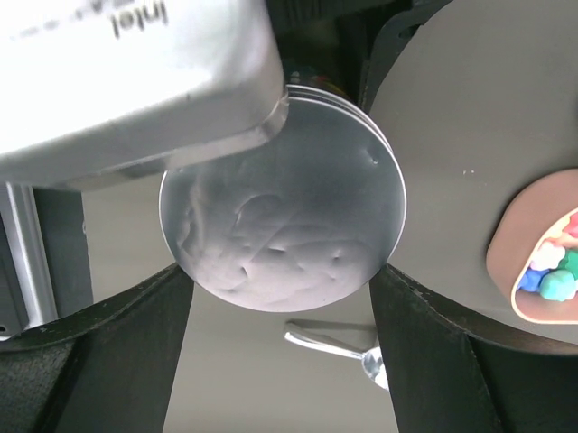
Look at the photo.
Comparing how far pixel column 442, row 163 and the round silver metal lid at column 282, row 217 are from the camera, the farther is pixel column 442, row 163.
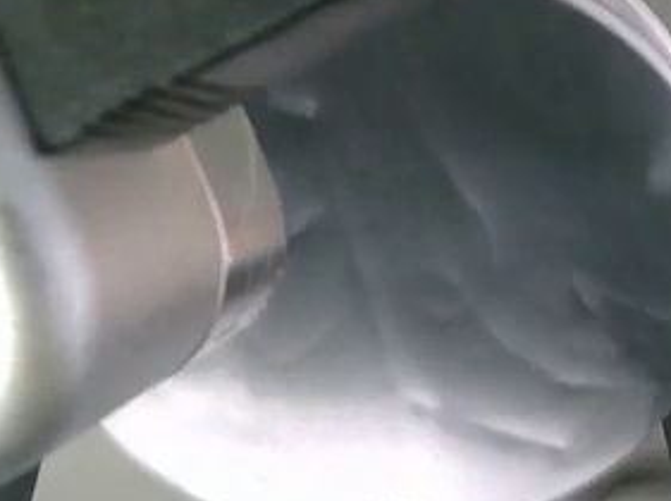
Comparing how far pixel column 459, row 404 and pixel column 180, row 249 are from the camera, the farther is pixel column 459, row 404.
